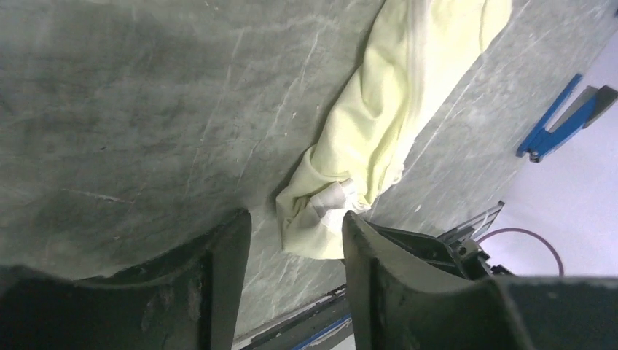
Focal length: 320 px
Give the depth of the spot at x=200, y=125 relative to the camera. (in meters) approx. 0.111 meters
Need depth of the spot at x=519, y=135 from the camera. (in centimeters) approx. 44.4 centimeters
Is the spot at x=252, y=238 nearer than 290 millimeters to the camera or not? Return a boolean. true
